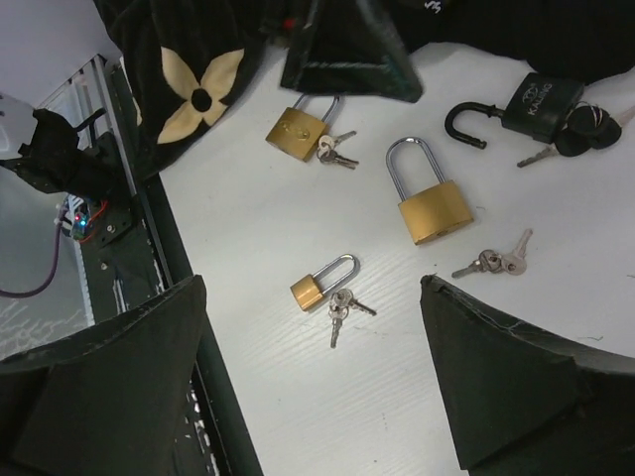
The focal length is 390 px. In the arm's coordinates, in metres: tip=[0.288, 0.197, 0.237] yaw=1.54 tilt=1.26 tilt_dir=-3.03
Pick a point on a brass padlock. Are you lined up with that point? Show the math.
Brass padlock: at (296, 133)
Spot straight below the gripper: (413, 335)
Gap right in the picture ≈ -0.114 m
Gap up in the picture ≈ 0.235 m
Picture right, in the arm's axes = (cos(yaw), sin(yaw)) = (cos(1.54), sin(1.54)) = (0.031, 1.000)
Picture up, in the arm's axes = (-sin(yaw), cos(yaw)) = (-1.000, 0.031)
Move = gap right × picture right + gap up × picture up = -0.114 × (0.031, 1.000) + 0.235 × (-1.000, 0.031) = (-0.239, -0.107) m
Target = tip + move = (0.288, 0.197) + (-0.239, -0.107) = (0.049, 0.090) m
Distance to move = √((-0.239)² + (-0.107)²) = 0.262 m
Lined up (within 0.02 m)? 0.262 ≥ 0.02, so no
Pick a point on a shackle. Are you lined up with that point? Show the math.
Shackle: at (490, 111)
Spot straight below the gripper: (413, 335)
Gap right in the picture ≈ 0.093 m
Gap up in the picture ≈ 0.207 m
Picture right, in the arm's axes = (cos(yaw), sin(yaw)) = (cos(1.54), sin(1.54)) = (0.031, 1.000)
Picture up, in the arm's axes = (-sin(yaw), cos(yaw)) = (-1.000, 0.031)
Move = gap right × picture right + gap up × picture up = 0.093 × (0.031, 1.000) + 0.207 × (-1.000, 0.031) = (-0.204, 0.099) m
Target = tip + move = (0.288, 0.197) + (-0.204, 0.099) = (0.084, 0.296) m
Distance to move = √((-0.204)² + 0.099²) = 0.227 m
Lined up (within 0.02 m)? 0.227 ≥ 0.02, so no
